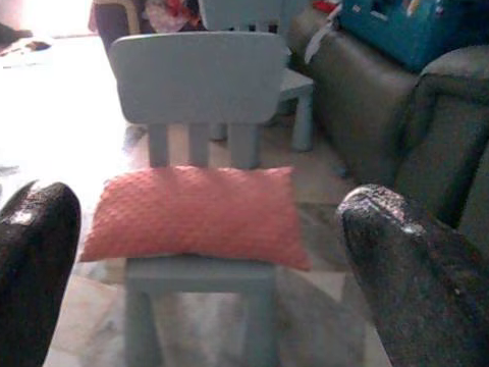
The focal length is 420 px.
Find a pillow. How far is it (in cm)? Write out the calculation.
Pixel: (226, 212)
Edges: (96, 210), (297, 218)
Size in the image = sqrt((297 - 96)**2 + (218 - 210)**2) = 201 px
Actual size ~ 39.3 cm
Depth = focal length * actual size / size in the image = 420 * 39.3 / 201 = 82.1 cm
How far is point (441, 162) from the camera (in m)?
0.95
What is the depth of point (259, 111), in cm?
87.9
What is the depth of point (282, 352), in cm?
94.1
